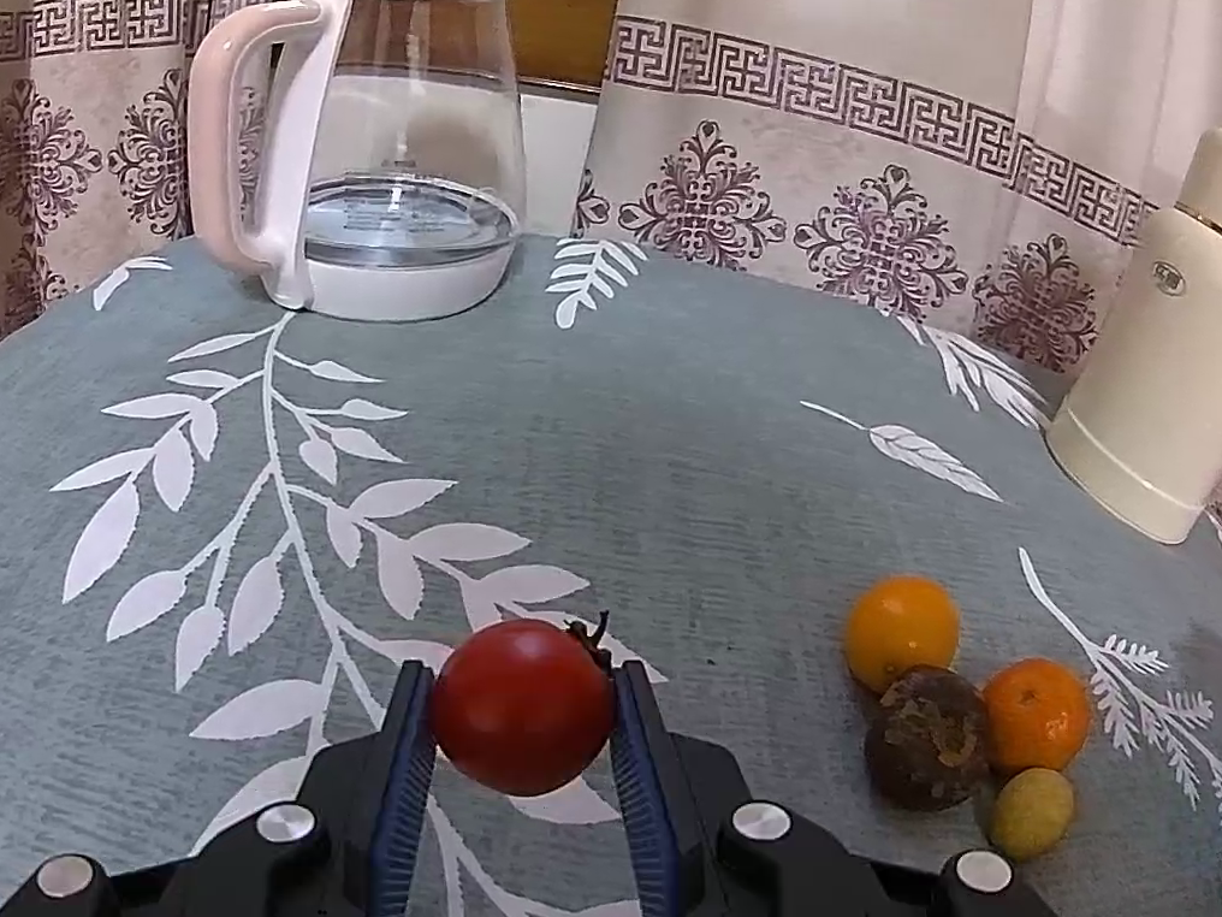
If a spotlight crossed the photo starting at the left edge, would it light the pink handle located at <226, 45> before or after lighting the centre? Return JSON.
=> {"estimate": "before"}
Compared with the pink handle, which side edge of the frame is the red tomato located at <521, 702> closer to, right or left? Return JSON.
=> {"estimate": "right"}
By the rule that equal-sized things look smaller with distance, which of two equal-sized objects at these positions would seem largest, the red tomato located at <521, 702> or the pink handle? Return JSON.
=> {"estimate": "the red tomato"}
